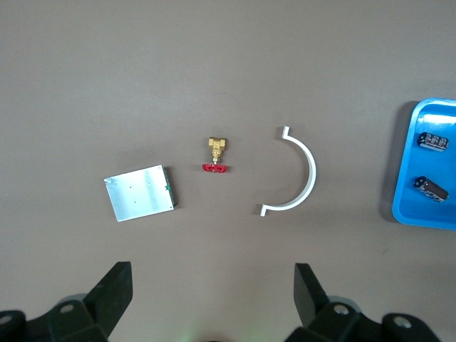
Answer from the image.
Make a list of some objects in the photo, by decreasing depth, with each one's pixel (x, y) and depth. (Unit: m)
- white curved handle: [311, 182], 0.587 m
- silver metal box: [138, 194], 0.586 m
- brass valve: [217, 145], 0.578 m
- blue plastic tray: [437, 116], 0.574 m
- black cylindrical capacitor: [423, 184], 0.573 m
- black cylindrical capacitor: [426, 140], 0.559 m

